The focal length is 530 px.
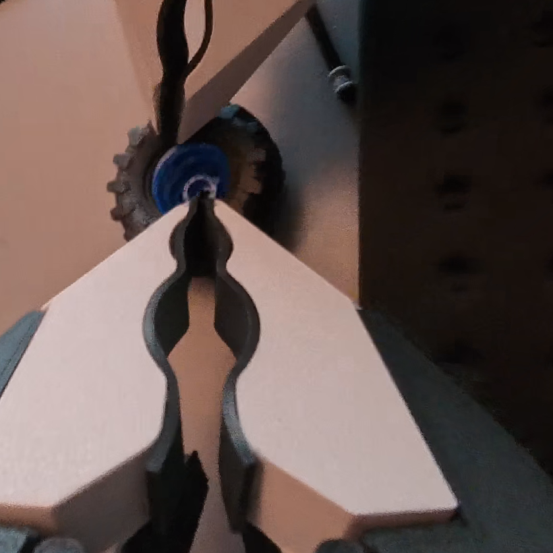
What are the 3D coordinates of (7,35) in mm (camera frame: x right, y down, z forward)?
(-123, -109, 223)

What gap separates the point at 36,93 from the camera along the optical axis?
0.696ft

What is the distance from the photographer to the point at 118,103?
20.0 cm

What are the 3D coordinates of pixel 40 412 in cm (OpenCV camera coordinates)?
(-3.4, 1.9, 7.2)

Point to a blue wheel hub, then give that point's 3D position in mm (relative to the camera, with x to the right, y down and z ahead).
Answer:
(188,176), at (-28, -31, 158)

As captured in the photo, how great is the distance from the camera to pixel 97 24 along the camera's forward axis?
0.211 m

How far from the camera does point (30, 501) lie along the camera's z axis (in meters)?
0.061

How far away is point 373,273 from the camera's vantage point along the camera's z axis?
0.498ft

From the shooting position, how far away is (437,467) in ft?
0.239

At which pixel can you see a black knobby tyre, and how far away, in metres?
[130, 182], 0.161 metres

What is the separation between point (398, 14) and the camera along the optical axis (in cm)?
15.9

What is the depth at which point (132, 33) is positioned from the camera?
0.133 meters
